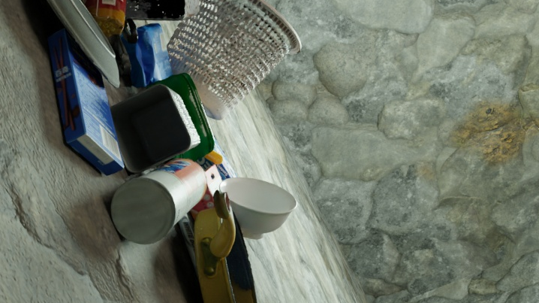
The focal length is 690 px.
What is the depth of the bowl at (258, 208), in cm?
103.2
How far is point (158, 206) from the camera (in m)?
0.789
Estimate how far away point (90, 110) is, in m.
0.763
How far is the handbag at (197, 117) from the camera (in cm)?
101.8
